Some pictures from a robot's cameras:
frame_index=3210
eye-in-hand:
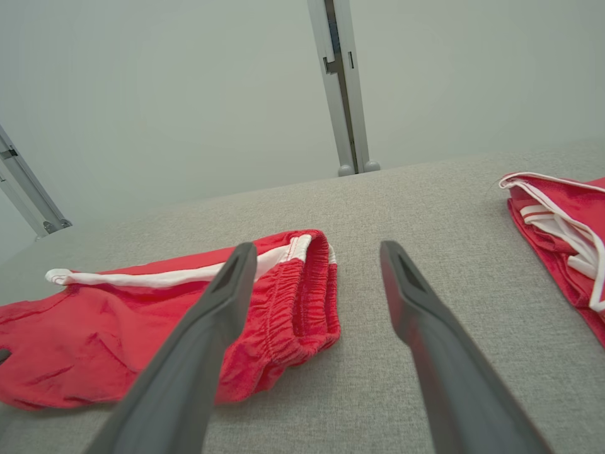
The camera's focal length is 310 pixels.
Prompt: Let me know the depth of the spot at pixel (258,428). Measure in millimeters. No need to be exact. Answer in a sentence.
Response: It's roughly 187 mm from the lens.

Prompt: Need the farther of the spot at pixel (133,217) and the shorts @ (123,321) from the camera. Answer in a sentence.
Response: My answer is the spot at pixel (133,217).

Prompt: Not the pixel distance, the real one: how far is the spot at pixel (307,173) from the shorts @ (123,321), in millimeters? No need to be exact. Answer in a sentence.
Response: They're about 685 mm apart.

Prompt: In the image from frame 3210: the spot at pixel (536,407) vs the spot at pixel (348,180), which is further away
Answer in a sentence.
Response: My answer is the spot at pixel (348,180).

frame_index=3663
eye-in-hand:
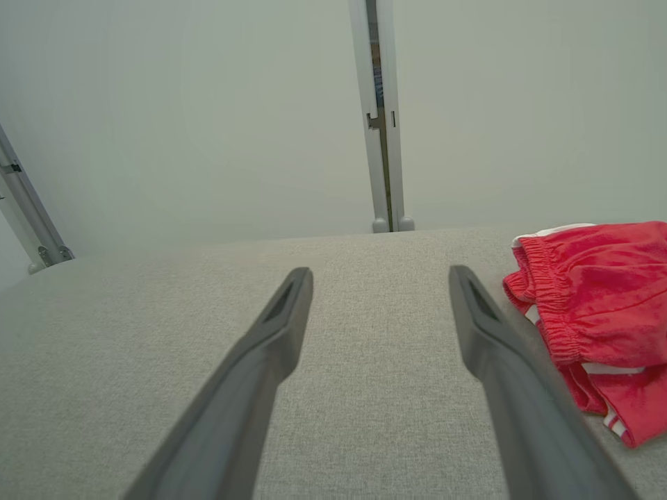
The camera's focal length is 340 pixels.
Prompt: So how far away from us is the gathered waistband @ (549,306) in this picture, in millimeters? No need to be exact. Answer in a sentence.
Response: It's roughly 240 mm from the lens.

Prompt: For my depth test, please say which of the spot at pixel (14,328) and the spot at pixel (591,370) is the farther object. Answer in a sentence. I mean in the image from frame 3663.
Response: The spot at pixel (14,328) is farther.

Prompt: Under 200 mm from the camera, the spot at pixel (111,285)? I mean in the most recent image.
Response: no

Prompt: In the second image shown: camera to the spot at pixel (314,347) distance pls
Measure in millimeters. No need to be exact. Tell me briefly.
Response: Roughly 318 mm.

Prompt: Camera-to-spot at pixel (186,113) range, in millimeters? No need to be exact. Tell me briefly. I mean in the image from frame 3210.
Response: Approximately 822 mm.

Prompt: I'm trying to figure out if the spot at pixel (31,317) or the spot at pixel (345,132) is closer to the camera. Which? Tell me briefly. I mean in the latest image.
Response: The spot at pixel (31,317), by the look of it.

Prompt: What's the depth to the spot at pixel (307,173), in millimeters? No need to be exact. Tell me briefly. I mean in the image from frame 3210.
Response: 866 mm from the camera.

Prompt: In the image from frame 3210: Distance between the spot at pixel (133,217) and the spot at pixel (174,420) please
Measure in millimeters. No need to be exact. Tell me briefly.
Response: About 543 mm, straight-line.

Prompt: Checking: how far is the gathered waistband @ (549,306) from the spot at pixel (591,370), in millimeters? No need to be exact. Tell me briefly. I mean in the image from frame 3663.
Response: Approximately 52 mm.

